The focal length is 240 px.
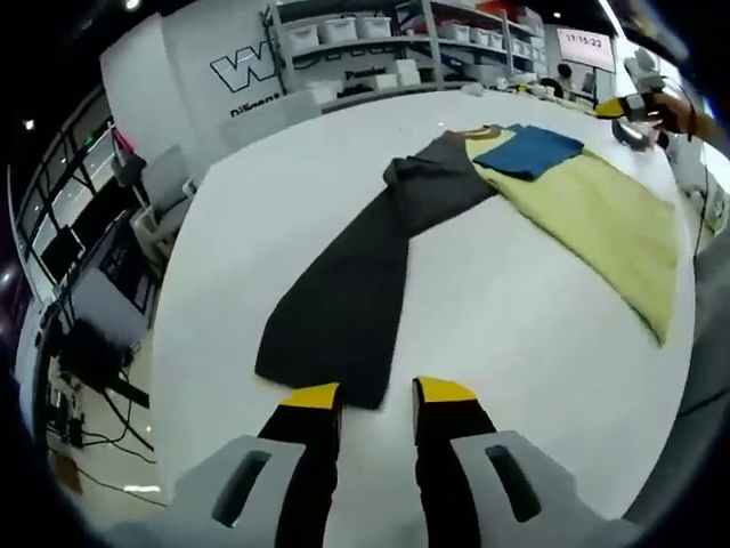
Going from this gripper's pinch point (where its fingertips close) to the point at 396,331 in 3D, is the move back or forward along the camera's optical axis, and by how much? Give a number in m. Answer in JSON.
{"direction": "forward", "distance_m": 0.026}

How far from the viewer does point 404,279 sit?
0.175 metres

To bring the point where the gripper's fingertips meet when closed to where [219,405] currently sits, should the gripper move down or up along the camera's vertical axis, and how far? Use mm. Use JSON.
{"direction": "down", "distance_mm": 45}

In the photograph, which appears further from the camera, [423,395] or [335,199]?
[335,199]

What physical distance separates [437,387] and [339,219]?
0.197 metres

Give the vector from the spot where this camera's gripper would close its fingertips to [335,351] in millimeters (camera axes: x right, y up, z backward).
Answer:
(-19, 2, -21)

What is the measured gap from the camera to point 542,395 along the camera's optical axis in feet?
0.329

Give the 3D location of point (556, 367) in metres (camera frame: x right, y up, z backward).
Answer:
(0.114, -0.057, -0.108)

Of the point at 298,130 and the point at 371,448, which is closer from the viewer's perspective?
the point at 371,448

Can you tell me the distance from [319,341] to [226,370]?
0.272 ft

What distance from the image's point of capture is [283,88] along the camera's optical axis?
1812 millimetres

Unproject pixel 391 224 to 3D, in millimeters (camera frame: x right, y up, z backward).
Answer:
(19, 44, -214)

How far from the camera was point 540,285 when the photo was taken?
14.8 centimetres

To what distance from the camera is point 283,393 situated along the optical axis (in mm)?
135

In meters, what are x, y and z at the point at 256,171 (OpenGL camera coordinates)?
(-0.253, 0.226, -0.460)

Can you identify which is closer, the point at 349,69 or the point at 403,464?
the point at 403,464

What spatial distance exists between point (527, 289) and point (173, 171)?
87.44 inches

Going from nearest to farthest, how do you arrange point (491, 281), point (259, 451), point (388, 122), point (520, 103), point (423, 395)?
point (259, 451) → point (423, 395) → point (491, 281) → point (388, 122) → point (520, 103)

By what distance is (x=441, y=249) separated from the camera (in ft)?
0.630

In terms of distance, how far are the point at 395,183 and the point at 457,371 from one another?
19.7cm

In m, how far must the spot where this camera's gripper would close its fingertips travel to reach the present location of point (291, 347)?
0.057

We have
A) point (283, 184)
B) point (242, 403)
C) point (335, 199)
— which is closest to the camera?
point (242, 403)

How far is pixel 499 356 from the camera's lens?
0.124 meters

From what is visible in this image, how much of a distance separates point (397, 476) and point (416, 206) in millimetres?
224

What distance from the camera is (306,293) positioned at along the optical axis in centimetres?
18.0

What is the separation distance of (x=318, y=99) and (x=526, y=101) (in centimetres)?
156.8

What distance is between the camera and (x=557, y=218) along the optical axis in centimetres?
18.8
